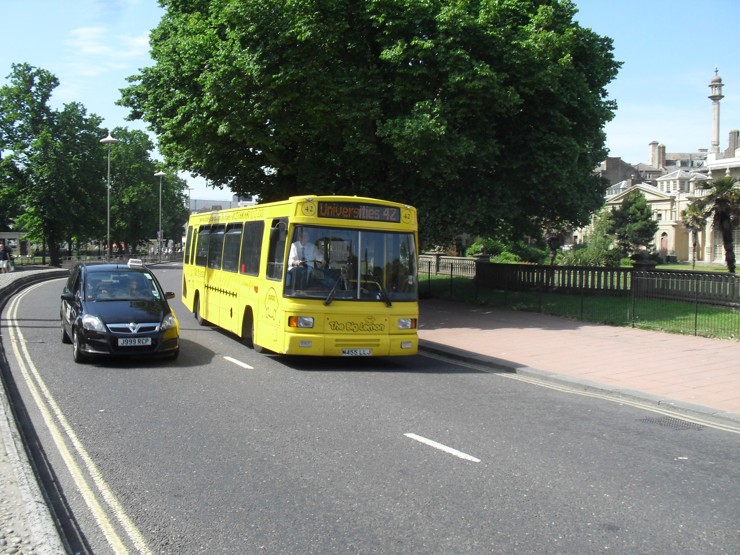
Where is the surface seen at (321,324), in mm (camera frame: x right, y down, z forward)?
(-801, 777, 11070)

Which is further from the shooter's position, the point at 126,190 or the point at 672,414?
the point at 126,190

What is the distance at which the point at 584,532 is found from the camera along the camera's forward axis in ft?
15.3

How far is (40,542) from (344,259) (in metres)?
7.61

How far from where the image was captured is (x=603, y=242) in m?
45.3

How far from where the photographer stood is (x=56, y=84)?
58.6 m

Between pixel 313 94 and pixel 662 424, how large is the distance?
12.9m

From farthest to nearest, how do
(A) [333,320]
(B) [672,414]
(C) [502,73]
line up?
(C) [502,73], (A) [333,320], (B) [672,414]

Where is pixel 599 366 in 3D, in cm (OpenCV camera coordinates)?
(406, 158, 1181)

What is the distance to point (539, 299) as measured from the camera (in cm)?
2109

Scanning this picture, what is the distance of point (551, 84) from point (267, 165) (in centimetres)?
1003

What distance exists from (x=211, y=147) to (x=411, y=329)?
11.0 m

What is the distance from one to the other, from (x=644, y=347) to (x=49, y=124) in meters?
57.4

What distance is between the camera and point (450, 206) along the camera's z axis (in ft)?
64.1

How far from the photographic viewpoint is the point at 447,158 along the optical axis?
57.9 feet

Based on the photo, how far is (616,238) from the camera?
70.5 m

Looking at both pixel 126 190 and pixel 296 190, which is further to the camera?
pixel 126 190

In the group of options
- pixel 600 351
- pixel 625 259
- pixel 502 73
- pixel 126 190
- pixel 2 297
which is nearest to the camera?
pixel 600 351

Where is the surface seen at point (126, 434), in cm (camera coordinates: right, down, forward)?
(-257, 165, 704)

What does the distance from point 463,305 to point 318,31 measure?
10.7 meters

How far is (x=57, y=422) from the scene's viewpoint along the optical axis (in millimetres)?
7551

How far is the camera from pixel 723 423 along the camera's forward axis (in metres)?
8.20

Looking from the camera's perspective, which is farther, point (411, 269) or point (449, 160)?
point (449, 160)
